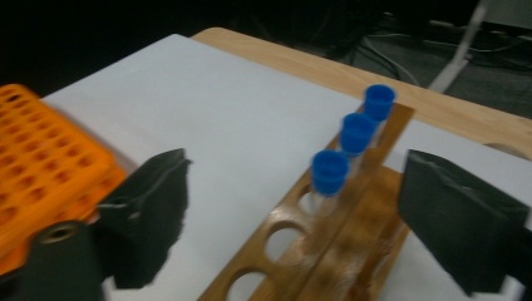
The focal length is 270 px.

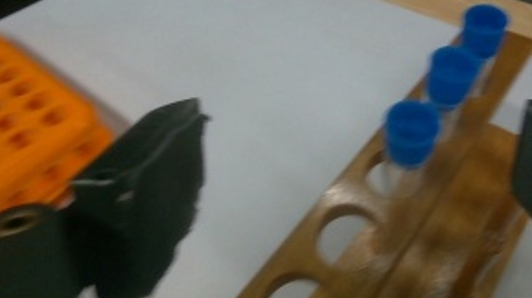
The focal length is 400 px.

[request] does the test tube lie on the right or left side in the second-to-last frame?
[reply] Right.
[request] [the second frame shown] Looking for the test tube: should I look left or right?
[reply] Right.
